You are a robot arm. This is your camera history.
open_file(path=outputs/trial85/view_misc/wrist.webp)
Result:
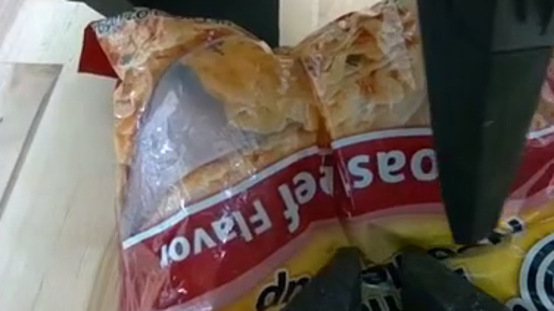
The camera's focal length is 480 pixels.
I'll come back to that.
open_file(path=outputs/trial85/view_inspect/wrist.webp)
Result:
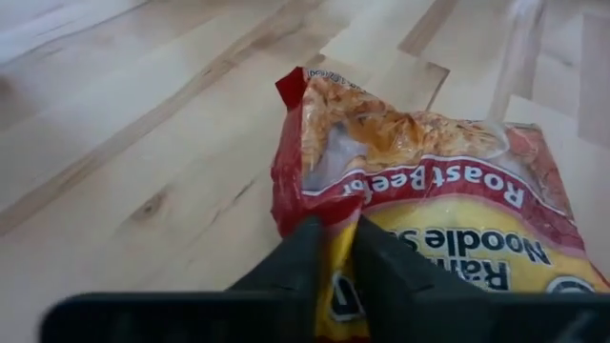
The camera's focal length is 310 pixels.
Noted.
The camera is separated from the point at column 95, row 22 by 22 cm.
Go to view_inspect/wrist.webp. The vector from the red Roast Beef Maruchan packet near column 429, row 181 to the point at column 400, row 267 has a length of 4 cm.
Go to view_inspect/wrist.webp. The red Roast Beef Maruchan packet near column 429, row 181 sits 10 cm from the camera.
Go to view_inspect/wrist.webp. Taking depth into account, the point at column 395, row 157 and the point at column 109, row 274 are 11 cm apart.
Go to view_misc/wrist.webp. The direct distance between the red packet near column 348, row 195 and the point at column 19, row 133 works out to 12 cm.
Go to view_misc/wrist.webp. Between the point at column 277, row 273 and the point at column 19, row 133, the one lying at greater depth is the point at column 19, row 133.
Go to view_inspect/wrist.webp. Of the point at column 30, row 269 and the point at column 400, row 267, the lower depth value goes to the point at column 400, row 267.
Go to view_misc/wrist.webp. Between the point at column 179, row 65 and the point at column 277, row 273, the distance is 5 cm.
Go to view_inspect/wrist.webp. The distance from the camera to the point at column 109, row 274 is 11 cm.
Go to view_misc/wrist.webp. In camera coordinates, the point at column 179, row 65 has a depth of 10 cm.
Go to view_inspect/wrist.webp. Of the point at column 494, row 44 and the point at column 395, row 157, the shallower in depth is the point at column 395, row 157.
